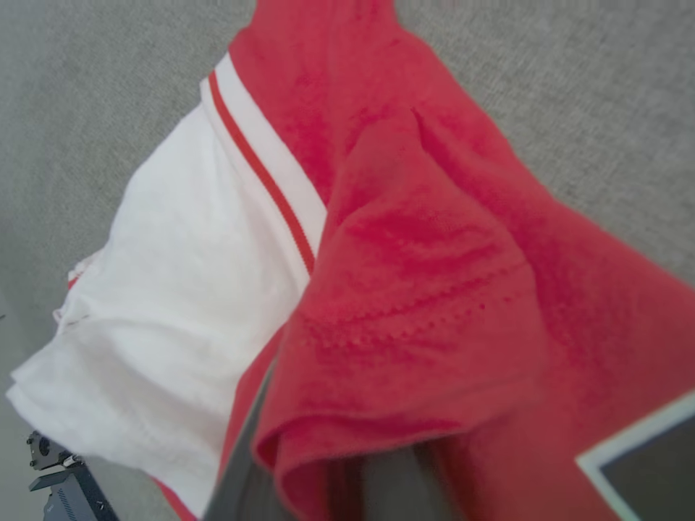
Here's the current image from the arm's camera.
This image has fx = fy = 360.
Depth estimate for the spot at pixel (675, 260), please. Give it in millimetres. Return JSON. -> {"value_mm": 78}
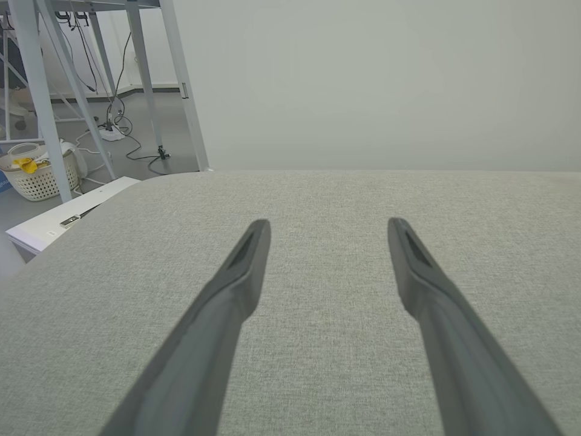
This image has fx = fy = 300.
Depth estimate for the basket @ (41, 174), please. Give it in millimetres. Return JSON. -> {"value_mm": 1107}
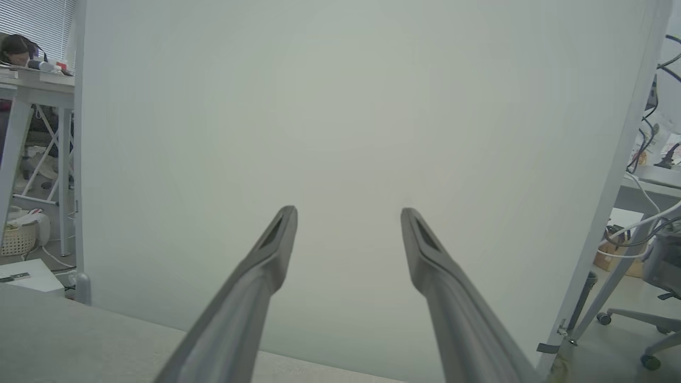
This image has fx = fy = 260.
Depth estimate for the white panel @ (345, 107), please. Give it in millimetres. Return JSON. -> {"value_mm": 455}
